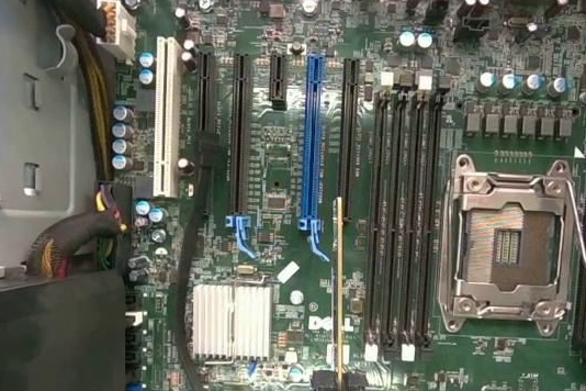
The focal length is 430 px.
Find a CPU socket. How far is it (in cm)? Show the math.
Position in the image: (507, 233)
Edges: (503, 319), (511, 174)
Size in the image = √((511 − 503)² + (319 − 174)²) = 145 px
Real size ≈ 8.4 cm
Distance from the camera = focal length × real size / size in the image = 430 × 8.4 / 145 = 24.9 cm
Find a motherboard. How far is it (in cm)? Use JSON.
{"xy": [419, 176], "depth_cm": 24.8}
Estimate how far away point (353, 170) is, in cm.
24.9
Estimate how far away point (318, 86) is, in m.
0.242
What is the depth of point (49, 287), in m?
0.169
